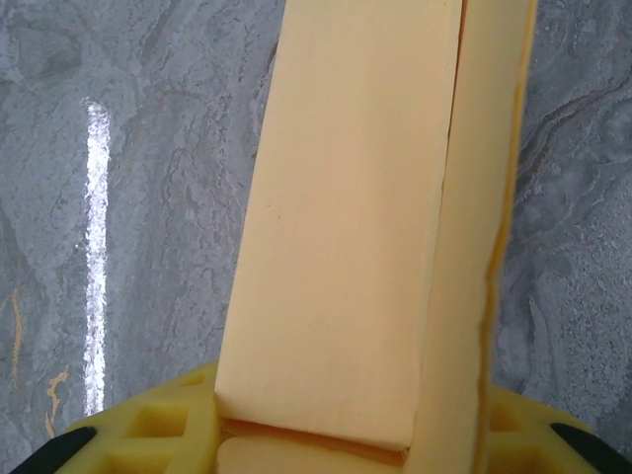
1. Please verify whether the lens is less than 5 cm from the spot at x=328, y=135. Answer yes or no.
no
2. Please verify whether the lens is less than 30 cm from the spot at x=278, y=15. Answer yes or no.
yes
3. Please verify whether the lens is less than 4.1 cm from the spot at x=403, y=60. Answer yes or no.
no
